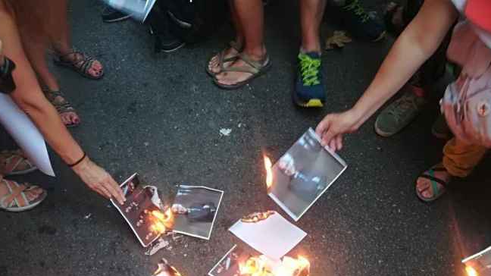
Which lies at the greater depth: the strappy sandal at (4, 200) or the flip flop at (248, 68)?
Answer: flip flop
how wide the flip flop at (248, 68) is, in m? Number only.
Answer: 0.09
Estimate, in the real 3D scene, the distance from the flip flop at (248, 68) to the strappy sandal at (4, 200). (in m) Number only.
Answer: 0.85
